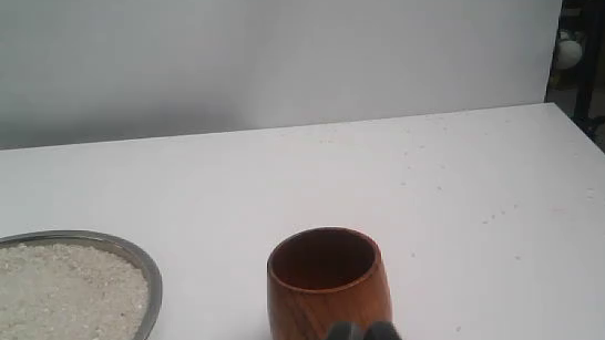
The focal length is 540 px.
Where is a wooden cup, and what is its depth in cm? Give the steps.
Location: (324, 292)
Edge pixels: (268, 308), (385, 279)
Span in the image = √((385 - 268)² + (308 - 279)²) = 121 px
Actual span ≈ 7.0 cm
Depth = focal length × actual span / span in the image = 540 × 7.0 / 121 = 31.2 cm
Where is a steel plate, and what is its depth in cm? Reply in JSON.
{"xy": [139, 326], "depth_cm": 35.4}
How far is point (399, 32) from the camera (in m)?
0.646
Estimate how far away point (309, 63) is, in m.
0.662
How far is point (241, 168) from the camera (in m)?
0.585
